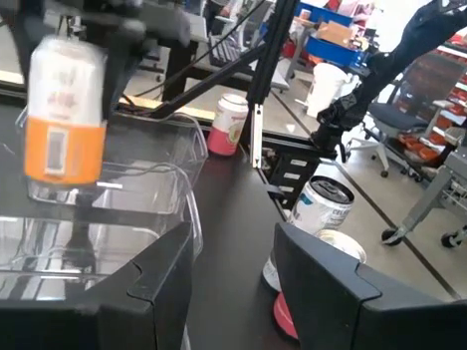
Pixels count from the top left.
From the end effector fingertips to the orange-and-white soda can it is 22.2 cm.
